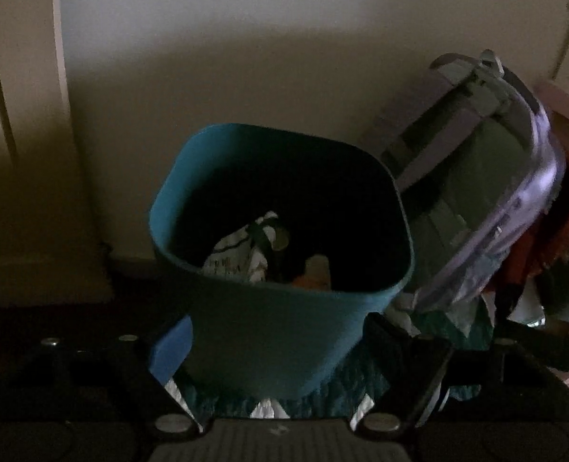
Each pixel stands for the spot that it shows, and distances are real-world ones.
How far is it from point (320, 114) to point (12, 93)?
561 mm

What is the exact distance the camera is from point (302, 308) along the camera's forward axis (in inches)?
10.29

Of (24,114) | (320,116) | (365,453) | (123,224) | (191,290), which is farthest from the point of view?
(123,224)

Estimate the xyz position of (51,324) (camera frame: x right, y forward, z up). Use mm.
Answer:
(-618, 789, -246)

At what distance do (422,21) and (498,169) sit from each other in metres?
0.307

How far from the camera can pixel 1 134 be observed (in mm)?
486

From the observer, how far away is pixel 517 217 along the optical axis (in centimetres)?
43.6

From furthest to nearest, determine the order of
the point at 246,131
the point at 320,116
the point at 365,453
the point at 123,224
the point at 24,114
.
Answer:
the point at 123,224 > the point at 320,116 > the point at 24,114 > the point at 246,131 > the point at 365,453

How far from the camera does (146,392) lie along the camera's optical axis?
7.0 cm

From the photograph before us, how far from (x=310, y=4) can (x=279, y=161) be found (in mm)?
294

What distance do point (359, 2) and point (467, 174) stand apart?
0.327 meters

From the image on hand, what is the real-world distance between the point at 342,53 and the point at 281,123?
176mm

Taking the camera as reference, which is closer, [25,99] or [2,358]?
[25,99]

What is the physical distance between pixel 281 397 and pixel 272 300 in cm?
25.6

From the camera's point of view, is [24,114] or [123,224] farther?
[123,224]

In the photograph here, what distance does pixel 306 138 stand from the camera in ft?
1.315

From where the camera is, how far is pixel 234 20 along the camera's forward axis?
511mm

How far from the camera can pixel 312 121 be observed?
0.659m

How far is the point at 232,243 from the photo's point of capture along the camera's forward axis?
18.39 inches

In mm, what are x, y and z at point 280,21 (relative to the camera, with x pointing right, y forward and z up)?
(-7, 518, 342)

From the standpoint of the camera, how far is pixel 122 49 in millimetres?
522

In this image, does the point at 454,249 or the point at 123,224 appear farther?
the point at 123,224

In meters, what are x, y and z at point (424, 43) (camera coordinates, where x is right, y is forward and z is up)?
(0.248, 0.541, 0.332)
